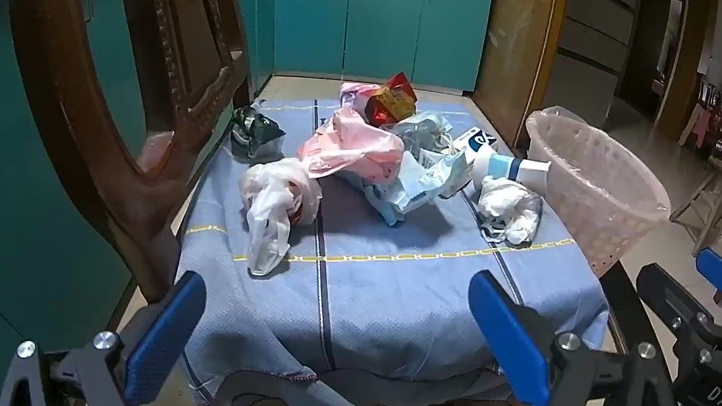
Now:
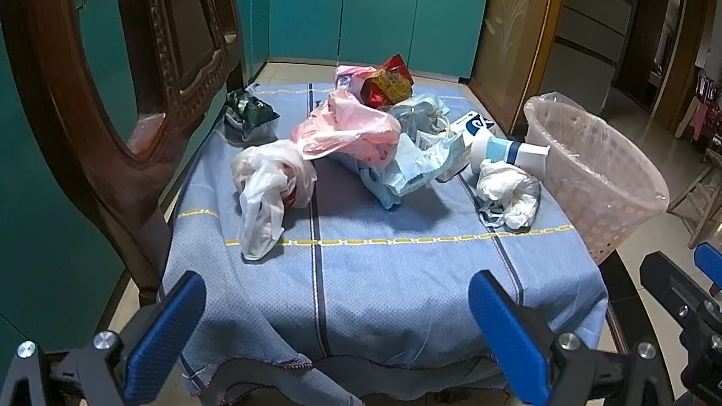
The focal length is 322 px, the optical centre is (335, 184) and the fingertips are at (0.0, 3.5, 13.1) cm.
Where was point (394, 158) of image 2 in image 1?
[398, 176]
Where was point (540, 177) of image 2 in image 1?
[542, 192]
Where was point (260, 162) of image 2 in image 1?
[267, 180]
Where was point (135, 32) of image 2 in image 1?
[144, 50]
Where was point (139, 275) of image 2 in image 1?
[148, 288]
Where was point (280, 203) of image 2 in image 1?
[286, 221]
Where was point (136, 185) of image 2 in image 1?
[146, 201]
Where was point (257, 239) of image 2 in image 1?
[263, 255]
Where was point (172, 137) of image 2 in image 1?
[180, 154]
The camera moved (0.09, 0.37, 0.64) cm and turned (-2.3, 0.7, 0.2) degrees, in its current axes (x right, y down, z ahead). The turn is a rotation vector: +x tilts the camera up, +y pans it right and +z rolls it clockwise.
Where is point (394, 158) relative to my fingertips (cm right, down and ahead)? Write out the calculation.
Match in image 1: (398, 176)
Lens distortion: small
Without the rotation = (398, 176) rotated by (2.3, -0.7, -0.2) degrees = (394, 163)
Parallax in y = 163 - 158 = 5 px, too small to triangulate
Depth ≈ 27.8 cm
Right of the camera = (x - centre x) * depth / focal length = (394 - 335) * 27.8 / 322 = 5.1 cm
Down from the camera = (y - centre y) * depth / focal length = (158 - 184) * 27.8 / 322 = -2.2 cm
From the fingertips = (right, down, depth) - fingertips = (5.1, -2.2, 27.8) - (0.0, 3.5, 13.1) = (5.1, -5.7, 14.7) cm
Between the fingers? no
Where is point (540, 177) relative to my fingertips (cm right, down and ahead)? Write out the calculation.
Match in image 1: (542, 192)
Lens distortion: too large to triangulate
Depth ≈ 27.6 cm
Right of the camera ≈ 20.6 cm
Down from the camera ≈ -0.7 cm
From the fingertips = (right, down, depth) - fingertips = (20.6, -0.7, 27.6) - (0.0, 3.5, 13.1) = (20.6, -4.2, 14.5) cm
Between the fingers? no
